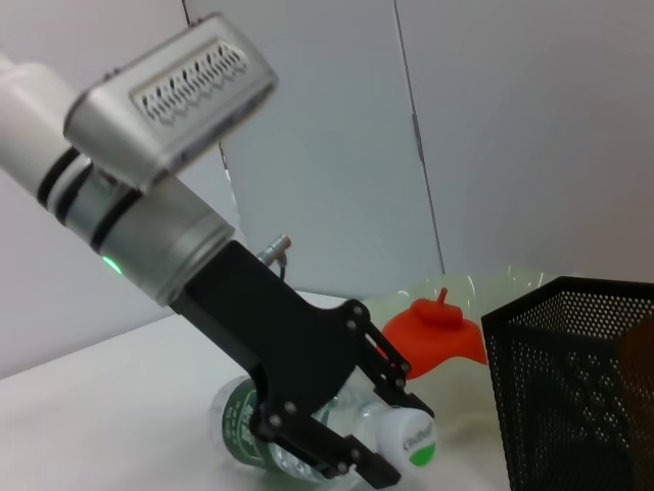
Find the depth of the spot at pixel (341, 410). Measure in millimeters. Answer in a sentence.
The distance between the lens and the spot at pixel (341, 410) is 356 millimeters.

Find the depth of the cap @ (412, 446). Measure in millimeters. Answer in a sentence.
The distance between the lens and the cap @ (412, 446) is 333 millimeters.

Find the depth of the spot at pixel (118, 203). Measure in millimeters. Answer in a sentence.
The distance between the lens and the spot at pixel (118, 203) is 280 millimeters.

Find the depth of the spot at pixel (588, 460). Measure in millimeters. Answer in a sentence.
The distance between the lens and the spot at pixel (588, 460) is 288 millimeters.

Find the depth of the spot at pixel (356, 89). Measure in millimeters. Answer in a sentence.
The distance between the lens and the spot at pixel (356, 89) is 671 millimeters.

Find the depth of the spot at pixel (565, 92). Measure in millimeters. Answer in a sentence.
The distance between the lens and the spot at pixel (565, 92) is 483 millimeters.

